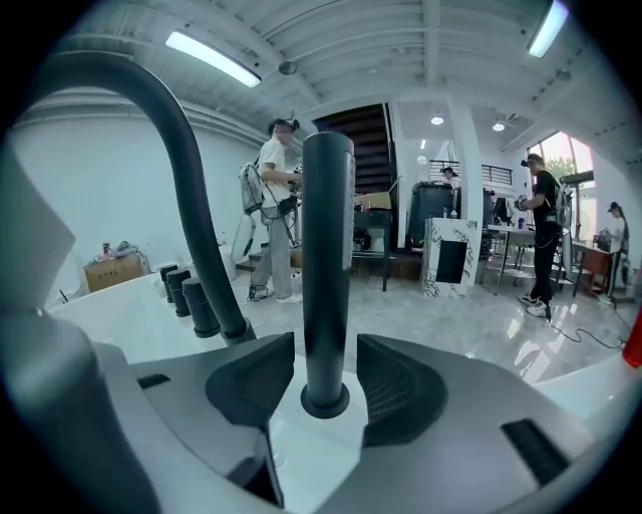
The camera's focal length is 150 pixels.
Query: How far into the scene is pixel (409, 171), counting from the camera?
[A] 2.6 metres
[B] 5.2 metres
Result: [A] 2.6 metres
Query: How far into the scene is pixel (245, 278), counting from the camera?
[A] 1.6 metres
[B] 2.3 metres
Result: [B] 2.3 metres
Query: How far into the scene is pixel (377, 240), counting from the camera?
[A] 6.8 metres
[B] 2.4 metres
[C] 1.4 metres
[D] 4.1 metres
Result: [B] 2.4 metres
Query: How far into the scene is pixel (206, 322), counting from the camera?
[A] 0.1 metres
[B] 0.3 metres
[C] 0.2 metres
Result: [C] 0.2 metres
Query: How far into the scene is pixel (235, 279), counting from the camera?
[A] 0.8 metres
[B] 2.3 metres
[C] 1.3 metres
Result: [B] 2.3 metres
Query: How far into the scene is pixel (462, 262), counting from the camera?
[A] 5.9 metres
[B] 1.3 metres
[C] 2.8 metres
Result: [B] 1.3 metres
